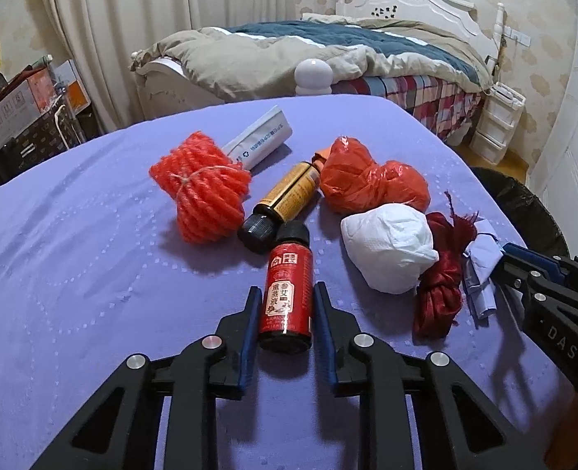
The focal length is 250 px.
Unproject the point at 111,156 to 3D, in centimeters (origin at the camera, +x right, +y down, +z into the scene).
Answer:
(-21.5, -9.4, 24.0)

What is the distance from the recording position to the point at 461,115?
3.412ft

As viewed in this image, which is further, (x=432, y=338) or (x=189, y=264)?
(x=189, y=264)

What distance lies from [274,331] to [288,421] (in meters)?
0.045

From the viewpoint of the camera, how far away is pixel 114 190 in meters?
0.198

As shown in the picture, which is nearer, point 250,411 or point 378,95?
point 250,411

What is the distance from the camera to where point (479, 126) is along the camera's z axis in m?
1.289

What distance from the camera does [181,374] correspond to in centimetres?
6.1

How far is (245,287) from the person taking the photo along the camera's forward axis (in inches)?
5.38

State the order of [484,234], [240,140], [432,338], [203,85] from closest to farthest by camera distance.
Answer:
[432,338] < [484,234] < [240,140] < [203,85]

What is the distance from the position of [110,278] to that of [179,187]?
8.2 centimetres

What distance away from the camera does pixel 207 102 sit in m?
0.492

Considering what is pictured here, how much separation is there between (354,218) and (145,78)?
61.41 inches

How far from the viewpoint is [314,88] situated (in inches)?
12.88

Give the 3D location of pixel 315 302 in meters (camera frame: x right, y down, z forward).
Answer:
(0.011, 0.029, 0.106)

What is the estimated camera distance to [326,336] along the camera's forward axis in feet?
0.274

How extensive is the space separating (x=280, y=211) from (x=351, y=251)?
0.155 feet

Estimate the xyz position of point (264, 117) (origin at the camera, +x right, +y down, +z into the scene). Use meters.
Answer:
(-0.021, -0.099, 0.197)

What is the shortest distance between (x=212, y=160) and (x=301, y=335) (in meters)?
0.105

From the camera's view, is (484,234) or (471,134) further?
(471,134)

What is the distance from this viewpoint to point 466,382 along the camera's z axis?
2.05 inches

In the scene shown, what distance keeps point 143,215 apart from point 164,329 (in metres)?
0.098

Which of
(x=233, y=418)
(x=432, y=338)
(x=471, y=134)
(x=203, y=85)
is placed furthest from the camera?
(x=471, y=134)
